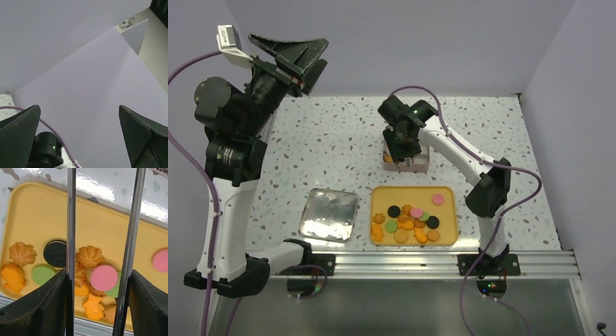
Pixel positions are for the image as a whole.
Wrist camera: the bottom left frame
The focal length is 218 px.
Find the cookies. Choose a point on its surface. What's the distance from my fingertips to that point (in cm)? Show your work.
Where the fingertips would meet: at (98, 274), depth ~ 14.9 cm
Cookies: at (103, 278), depth ~ 34.3 cm
Ahead = object depth - fingertip depth = 34.3 - 14.9 = 19.4 cm
Right of the fingertips ~ 0.5 cm
Down from the fingertips ~ 3.0 cm
Distance = sqrt(ahead**2 + right**2 + down**2) = sqrt(19.4**2 + 0.5**2 + 3.0**2) = 19.6 cm
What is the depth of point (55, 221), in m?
0.315
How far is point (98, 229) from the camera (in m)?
0.322
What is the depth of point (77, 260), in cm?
34.8
